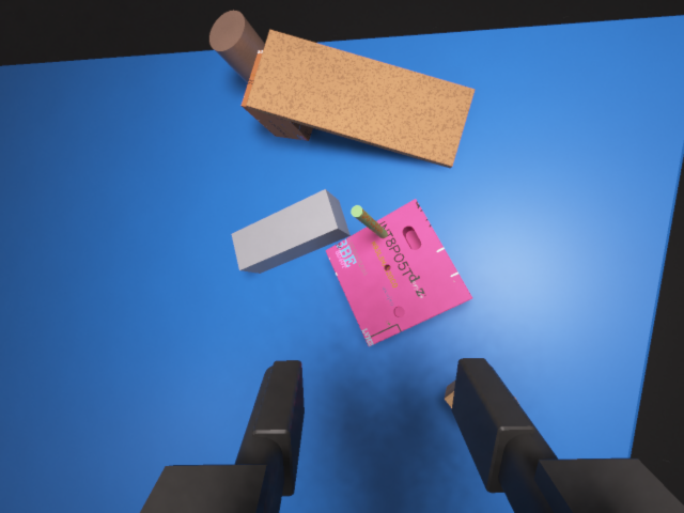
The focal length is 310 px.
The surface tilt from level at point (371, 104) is 21 degrees.
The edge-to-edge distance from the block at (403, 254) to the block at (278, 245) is 1.0 cm.
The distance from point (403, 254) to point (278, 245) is 10.0 cm.
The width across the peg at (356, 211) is 0.6 cm.
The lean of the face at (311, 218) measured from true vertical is 90 degrees.
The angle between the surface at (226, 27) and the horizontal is 0 degrees.
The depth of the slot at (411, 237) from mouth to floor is 1.5 cm.
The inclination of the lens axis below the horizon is 68 degrees.
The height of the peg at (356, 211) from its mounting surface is 6.1 cm.
